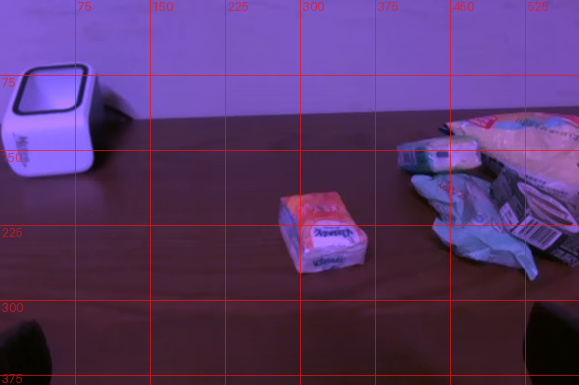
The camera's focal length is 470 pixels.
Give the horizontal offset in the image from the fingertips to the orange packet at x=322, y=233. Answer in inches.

My estimate is 1.3 inches to the right.

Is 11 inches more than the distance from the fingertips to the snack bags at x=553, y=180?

no

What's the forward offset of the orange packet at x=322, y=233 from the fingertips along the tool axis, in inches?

About 9.3 inches, forward only.

